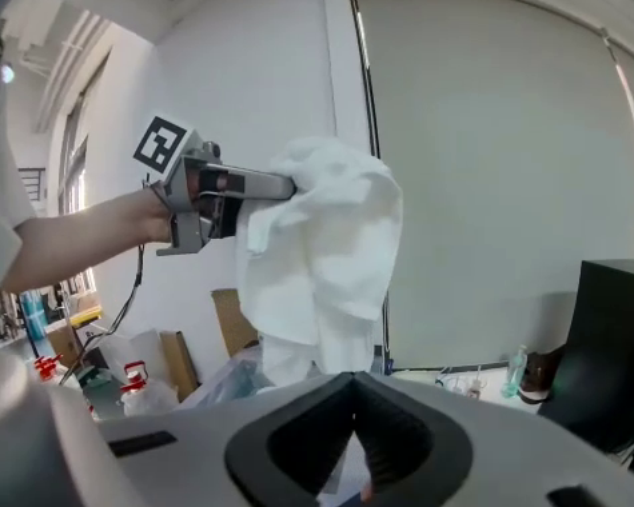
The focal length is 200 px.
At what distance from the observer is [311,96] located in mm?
636

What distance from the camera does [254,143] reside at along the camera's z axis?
719 millimetres

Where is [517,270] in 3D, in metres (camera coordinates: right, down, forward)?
(0.851, 0.051, 0.611)

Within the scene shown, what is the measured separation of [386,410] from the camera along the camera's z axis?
0.065 metres

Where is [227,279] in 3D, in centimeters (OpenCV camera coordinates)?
(-37.1, 10.2, 81.5)

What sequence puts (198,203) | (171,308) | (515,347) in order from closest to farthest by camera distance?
1. (198,203)
2. (515,347)
3. (171,308)

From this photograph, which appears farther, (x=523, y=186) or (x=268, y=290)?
(x=523, y=186)

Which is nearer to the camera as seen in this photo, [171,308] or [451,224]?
[451,224]

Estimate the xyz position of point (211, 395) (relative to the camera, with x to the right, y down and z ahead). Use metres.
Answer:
(-0.315, 0.389, 0.472)

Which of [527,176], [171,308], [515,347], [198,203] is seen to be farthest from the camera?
[171,308]

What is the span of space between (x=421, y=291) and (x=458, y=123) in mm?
735

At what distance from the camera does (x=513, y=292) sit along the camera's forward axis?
24.57 inches

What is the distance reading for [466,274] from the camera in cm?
69.7

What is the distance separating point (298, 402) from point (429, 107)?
100.8 centimetres

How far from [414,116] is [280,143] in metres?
0.543

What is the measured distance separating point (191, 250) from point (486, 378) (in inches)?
50.54

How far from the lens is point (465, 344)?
720 millimetres

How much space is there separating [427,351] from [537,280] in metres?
0.621

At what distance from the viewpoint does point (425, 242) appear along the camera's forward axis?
0.746 metres

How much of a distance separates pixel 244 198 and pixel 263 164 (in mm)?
579

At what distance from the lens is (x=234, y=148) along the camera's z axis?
0.748 m

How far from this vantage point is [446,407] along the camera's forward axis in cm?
5.3
